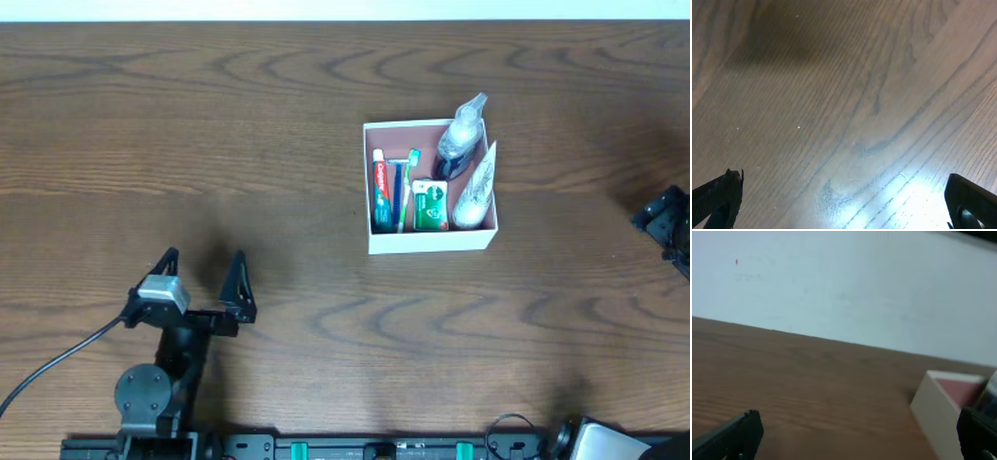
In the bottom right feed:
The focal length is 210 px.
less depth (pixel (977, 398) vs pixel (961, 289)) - Pixel (977, 398)
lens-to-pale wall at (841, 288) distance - 570 mm
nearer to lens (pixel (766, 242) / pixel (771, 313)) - Pixel (766, 242)
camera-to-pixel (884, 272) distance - 558 mm
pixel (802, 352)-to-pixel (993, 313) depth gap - 111 mm
